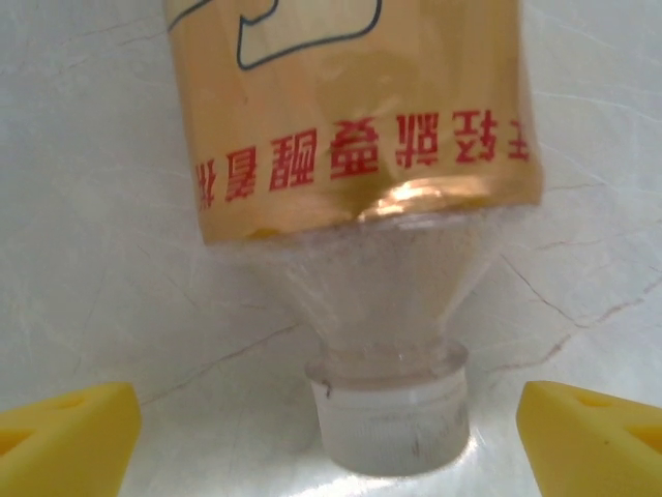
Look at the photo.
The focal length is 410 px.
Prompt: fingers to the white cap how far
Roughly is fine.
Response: 3 cm

